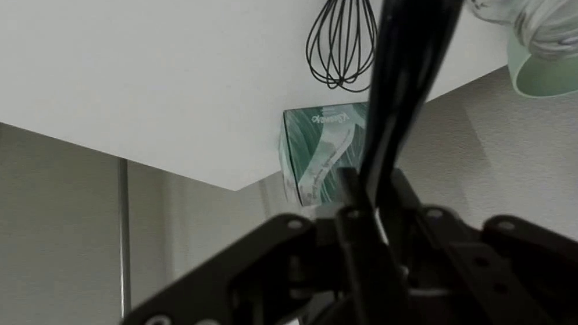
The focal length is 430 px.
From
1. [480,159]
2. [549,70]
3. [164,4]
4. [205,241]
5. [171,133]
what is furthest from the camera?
[205,241]

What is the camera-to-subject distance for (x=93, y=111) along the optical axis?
1.559 ft

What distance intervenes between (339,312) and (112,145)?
0.518 meters

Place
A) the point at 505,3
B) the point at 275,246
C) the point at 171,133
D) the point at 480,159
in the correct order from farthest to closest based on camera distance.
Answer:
the point at 480,159 > the point at 171,133 > the point at 505,3 > the point at 275,246

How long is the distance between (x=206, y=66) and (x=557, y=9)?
32.8 centimetres

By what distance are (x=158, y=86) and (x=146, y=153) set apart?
15.3 cm

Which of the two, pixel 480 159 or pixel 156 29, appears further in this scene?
pixel 480 159

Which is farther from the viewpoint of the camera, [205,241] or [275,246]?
[205,241]

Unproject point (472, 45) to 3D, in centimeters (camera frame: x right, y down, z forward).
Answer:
(20.9, -13.4, 47.9)

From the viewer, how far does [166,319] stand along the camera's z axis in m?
0.086

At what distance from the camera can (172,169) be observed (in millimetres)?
638

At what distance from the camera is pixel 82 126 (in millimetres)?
499

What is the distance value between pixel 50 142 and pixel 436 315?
1007 mm

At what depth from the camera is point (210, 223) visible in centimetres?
105.4

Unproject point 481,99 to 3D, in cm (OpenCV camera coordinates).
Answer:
(33.0, -10.8, 72.1)

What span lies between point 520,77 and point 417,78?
0.364 m

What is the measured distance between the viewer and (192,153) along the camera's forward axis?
60.5cm

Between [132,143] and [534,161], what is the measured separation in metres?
0.590

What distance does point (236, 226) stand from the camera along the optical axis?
39.01 inches

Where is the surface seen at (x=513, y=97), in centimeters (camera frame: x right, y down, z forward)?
(36.8, -10.6, 69.2)

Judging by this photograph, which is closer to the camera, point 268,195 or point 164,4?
point 164,4

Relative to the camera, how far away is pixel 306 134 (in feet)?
1.676

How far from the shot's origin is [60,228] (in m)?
0.904
